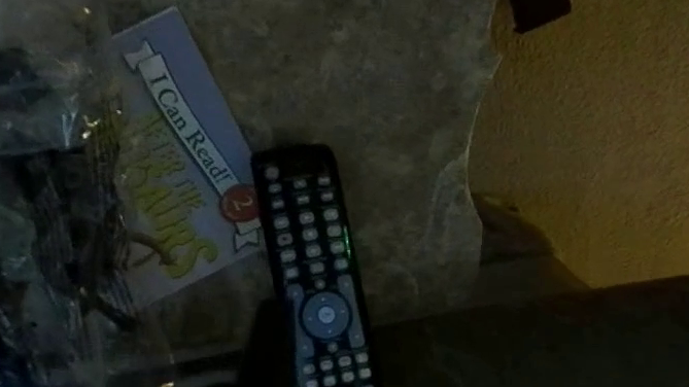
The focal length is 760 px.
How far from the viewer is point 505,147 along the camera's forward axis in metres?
1.134

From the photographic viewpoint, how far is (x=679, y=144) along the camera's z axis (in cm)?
119.8

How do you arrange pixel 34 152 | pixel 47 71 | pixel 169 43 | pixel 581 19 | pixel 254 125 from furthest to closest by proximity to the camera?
pixel 581 19 > pixel 254 125 > pixel 169 43 > pixel 34 152 > pixel 47 71

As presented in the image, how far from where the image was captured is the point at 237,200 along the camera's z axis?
45.8 cm

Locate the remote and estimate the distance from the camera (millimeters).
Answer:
(314, 261), 416 millimeters

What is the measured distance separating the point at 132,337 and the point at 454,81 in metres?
0.243

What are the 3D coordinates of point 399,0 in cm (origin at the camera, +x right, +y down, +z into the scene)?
(3.2, -11.3, 44.5)

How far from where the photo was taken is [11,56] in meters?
0.333

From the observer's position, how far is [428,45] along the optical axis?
0.458 meters

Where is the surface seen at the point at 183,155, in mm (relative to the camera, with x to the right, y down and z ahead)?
(-93, -22, 441)

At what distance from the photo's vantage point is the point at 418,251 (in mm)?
505

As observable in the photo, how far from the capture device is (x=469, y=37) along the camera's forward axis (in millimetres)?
462

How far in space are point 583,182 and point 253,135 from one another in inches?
33.37

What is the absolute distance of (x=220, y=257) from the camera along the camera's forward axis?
469mm

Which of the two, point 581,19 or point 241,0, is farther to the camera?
point 581,19

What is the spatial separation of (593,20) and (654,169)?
0.896 ft

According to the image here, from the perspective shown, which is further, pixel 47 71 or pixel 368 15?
pixel 368 15

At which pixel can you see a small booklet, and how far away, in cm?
(175,160), 44.1 cm

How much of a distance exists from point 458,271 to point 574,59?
69.4 centimetres
